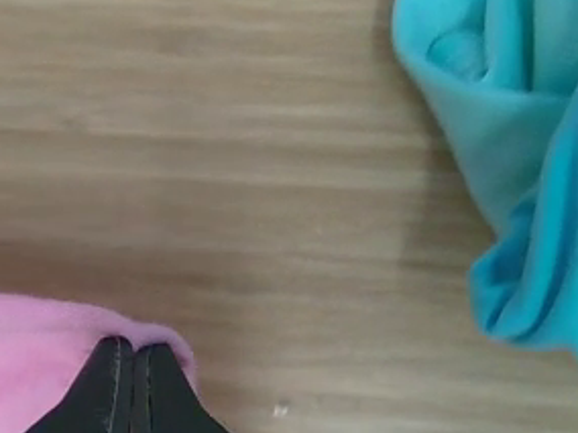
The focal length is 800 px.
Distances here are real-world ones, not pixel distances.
- How far is the spot at pixel x=440, y=259 away from the spot at pixel x=47, y=72? Round it. Answer in a sentence.
- The spot at pixel x=440, y=259 and the spot at pixel x=47, y=72 are 11 cm apart.
- How far is the spot at pixel x=226, y=265 away from the spot at pixel x=546, y=379? Round it. Answer in a sentence.
- The spot at pixel x=226, y=265 and the spot at pixel x=546, y=379 are 8 cm apart.
- How far is the spot at pixel x=212, y=425 away from the spot at pixel x=273, y=409? Round it. Answer in a sentence.
- The spot at pixel x=212, y=425 and the spot at pixel x=273, y=409 are 10 cm apart.
- For my depth test, please say which of the spot at pixel x=212, y=425 and the spot at pixel x=47, y=72 is the farther object. Answer in a sentence.
- Of the spot at pixel x=212, y=425 and the spot at pixel x=47, y=72, the one with the larger depth is the spot at pixel x=47, y=72.
- In this image, is the spot at pixel x=440, y=259 over 10 cm away from the camera?
- yep
- From the camera, how far is the spot at pixel x=546, y=379? Round it. Answer in a sentence.
- Relative to the camera, the spot at pixel x=546, y=379 sits at a depth of 21 cm.
- How much distance separates the camera from the spot at pixel x=279, y=267? Round it. Answer in a sentence.
- The depth at the spot at pixel x=279, y=267 is 20 cm.
